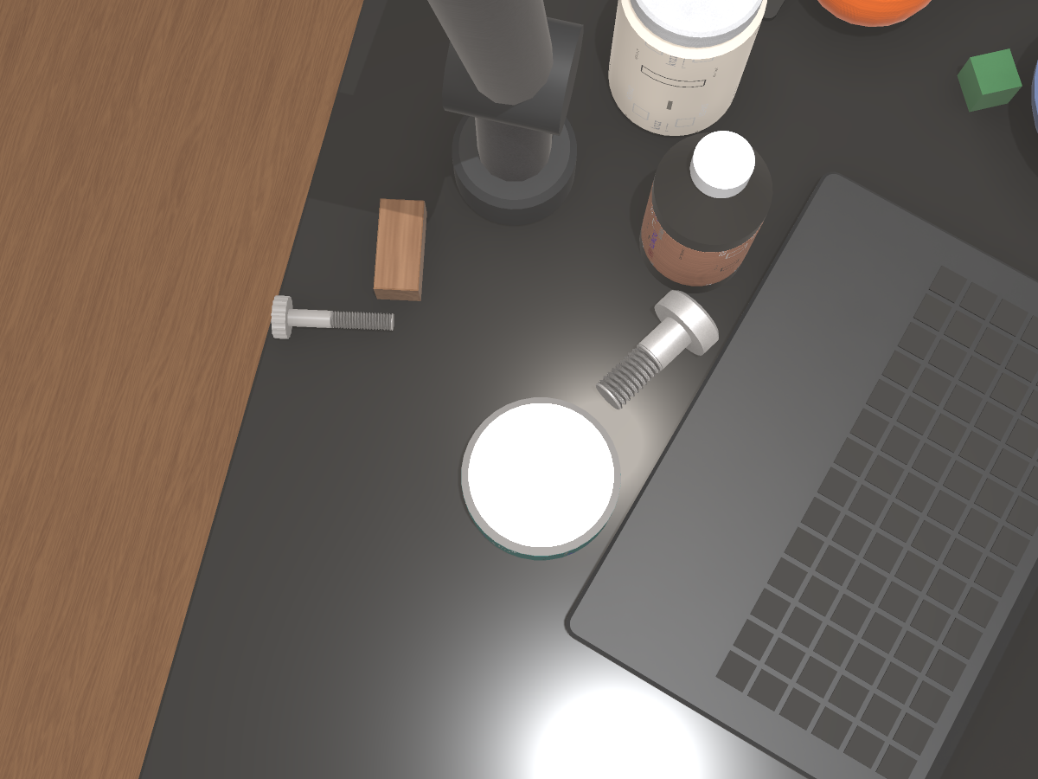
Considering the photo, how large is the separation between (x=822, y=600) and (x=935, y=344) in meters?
0.157

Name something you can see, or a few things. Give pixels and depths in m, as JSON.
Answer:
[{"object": "bolt", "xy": [322, 318], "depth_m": 0.760}, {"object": "block", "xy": [400, 249], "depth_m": 0.763}]

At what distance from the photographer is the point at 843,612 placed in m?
0.729

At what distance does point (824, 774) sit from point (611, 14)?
0.449 meters

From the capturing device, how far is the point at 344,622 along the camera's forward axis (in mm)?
741

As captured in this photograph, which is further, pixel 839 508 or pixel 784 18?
pixel 784 18

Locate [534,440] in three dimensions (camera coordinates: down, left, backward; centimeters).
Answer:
(2.7, -0.8, -72.6)

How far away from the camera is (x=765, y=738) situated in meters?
0.716

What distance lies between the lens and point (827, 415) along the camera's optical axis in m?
0.752

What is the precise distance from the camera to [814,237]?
77.4 cm

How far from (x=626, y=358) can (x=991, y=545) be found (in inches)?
8.68

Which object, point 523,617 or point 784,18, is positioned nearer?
point 523,617

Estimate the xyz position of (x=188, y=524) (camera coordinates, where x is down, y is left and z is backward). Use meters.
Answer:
(0.140, 0.344, -1.421)

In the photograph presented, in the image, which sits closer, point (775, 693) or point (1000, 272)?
point (775, 693)

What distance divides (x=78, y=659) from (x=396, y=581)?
2.526ft

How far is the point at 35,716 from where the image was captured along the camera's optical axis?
1.380m

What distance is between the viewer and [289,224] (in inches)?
58.68

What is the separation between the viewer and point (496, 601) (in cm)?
74.3
